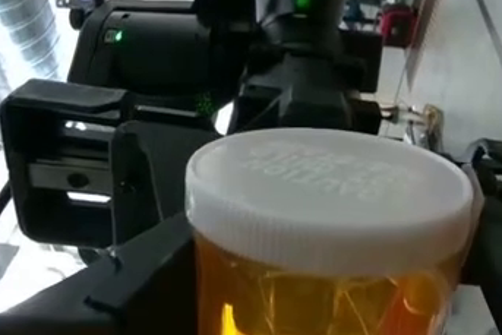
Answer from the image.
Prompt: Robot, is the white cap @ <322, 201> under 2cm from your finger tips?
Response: No.

